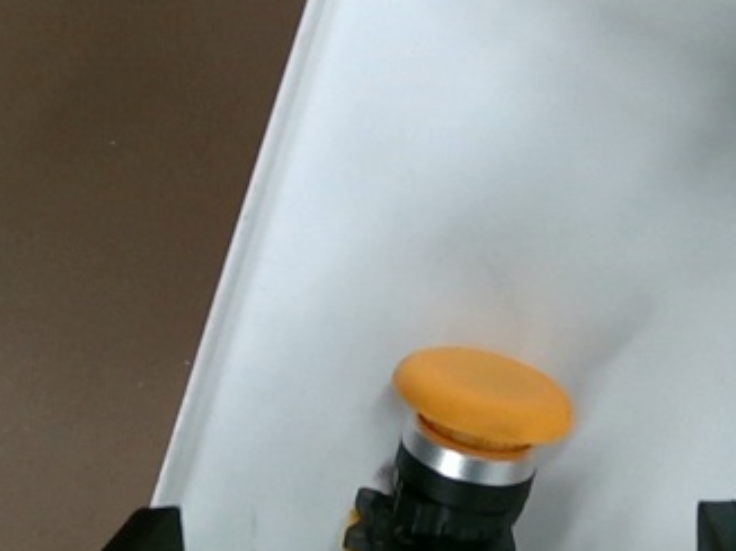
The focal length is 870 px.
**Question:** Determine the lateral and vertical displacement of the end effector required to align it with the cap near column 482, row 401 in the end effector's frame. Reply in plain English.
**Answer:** In the gripper's frame, pointing the fingers straight at the cap near column 482, row 401 calls for a shift of 8 mm right and 21 mm up.

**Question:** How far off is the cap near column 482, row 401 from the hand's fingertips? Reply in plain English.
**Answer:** The Euclidean distance from the gripper fingertips to the cap near column 482, row 401 is 23 mm.

